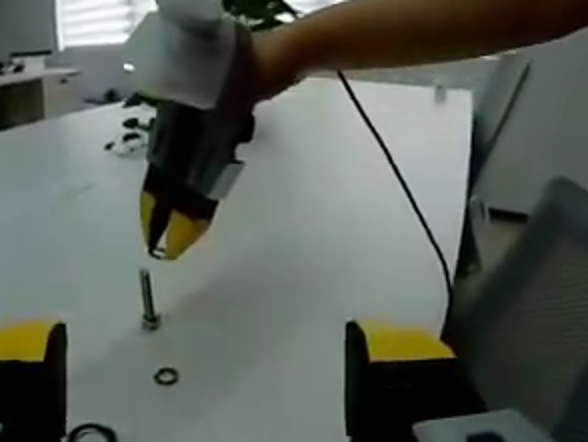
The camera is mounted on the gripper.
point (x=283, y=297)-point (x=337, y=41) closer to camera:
Point (x=337, y=41)
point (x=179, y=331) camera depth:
36.0 centimeters
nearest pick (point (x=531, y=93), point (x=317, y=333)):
Point (x=317, y=333)
